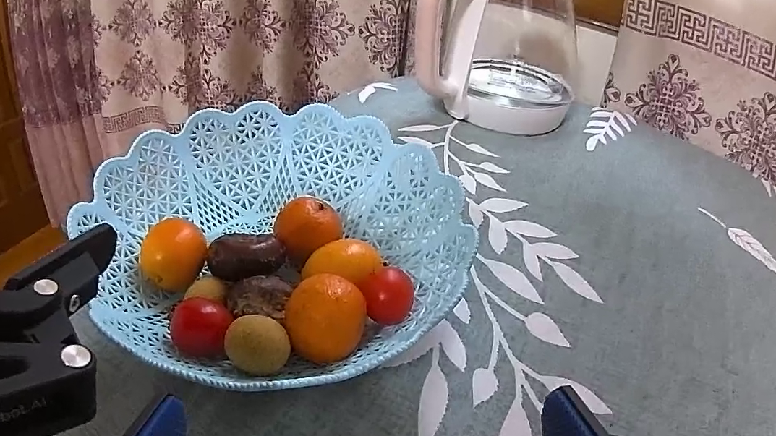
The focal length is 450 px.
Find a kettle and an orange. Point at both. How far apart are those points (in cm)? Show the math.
Kettle: pixel (495, 22), depth ≈ 37.6 cm
Orange: pixel (325, 312), depth ≈ 18.6 cm
Gap across the image ≈ 29.6 cm
Depth gap = 37.6 − 18.6 = 19.0 cm
Distance = √(gap across the image² + depth gap²) = √(29.6² + 19.0²) = 35.2 cm
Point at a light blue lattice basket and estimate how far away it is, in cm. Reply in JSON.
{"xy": [229, 172], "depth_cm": 29.3}
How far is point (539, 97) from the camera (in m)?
0.42
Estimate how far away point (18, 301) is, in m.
0.09
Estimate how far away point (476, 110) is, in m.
0.43
